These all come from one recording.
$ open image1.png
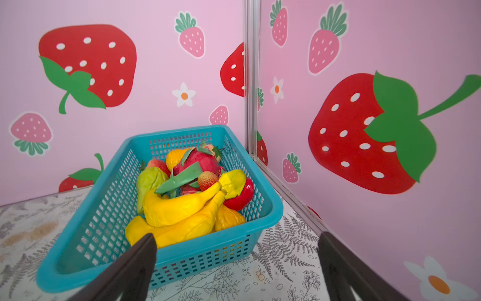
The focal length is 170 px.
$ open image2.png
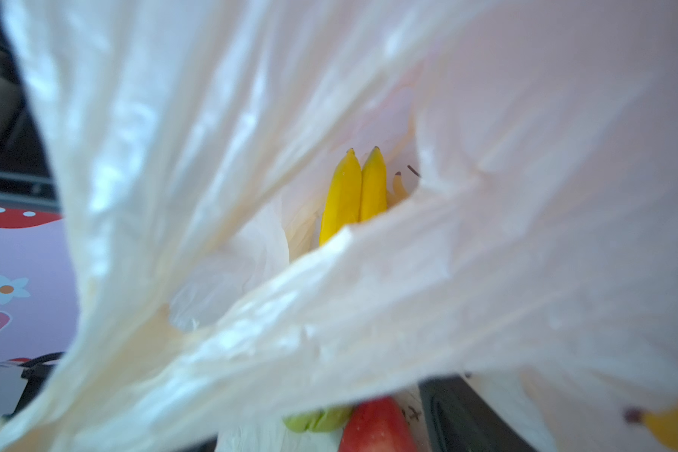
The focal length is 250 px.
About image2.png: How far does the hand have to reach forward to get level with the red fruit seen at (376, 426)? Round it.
3 cm forward.
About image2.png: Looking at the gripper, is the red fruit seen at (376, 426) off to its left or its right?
Right.
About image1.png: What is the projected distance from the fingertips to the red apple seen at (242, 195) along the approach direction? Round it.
Approximately 15 cm.
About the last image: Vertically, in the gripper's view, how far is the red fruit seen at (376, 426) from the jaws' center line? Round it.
About 11 cm down.
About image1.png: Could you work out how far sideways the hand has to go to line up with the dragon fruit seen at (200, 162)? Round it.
Approximately 7 cm left.
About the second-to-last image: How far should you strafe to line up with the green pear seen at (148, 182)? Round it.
About 18 cm left, I think.
